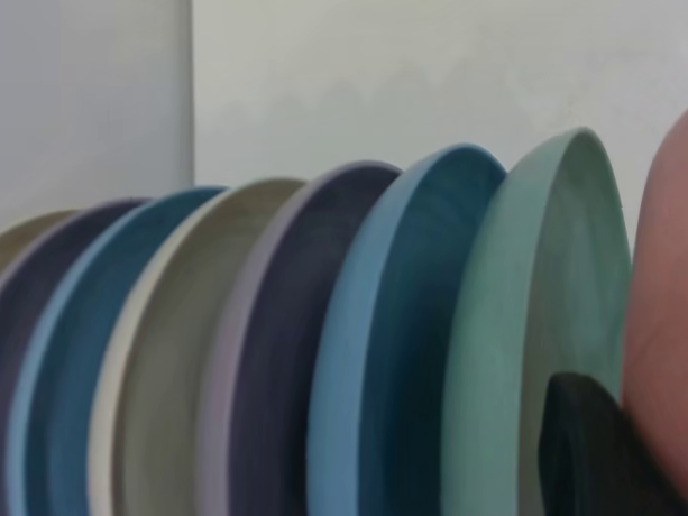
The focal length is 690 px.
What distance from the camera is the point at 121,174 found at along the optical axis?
46.6 cm

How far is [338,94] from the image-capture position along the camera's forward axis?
40.2 centimetres

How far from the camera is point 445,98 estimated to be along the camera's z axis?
37.3cm

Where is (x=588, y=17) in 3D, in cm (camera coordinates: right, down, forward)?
(12.1, -12.0, 34.5)

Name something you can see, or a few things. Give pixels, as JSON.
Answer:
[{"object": "pink plate", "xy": [675, 316]}]

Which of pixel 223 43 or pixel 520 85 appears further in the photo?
pixel 223 43

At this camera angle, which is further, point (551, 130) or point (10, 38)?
point (10, 38)

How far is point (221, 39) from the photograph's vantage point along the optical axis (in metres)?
0.45

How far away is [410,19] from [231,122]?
0.13 m

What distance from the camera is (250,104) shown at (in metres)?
0.43

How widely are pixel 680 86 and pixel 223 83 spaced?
10.34 inches

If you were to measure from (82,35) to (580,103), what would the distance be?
32.4 centimetres

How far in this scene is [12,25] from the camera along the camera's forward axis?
431 millimetres

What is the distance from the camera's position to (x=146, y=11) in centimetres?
48.7

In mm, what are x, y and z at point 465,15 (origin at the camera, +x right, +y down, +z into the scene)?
(65, -130, 372)

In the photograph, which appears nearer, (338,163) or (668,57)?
(668,57)

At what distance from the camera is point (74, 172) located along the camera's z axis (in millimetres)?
447

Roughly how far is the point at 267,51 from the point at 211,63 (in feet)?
0.14
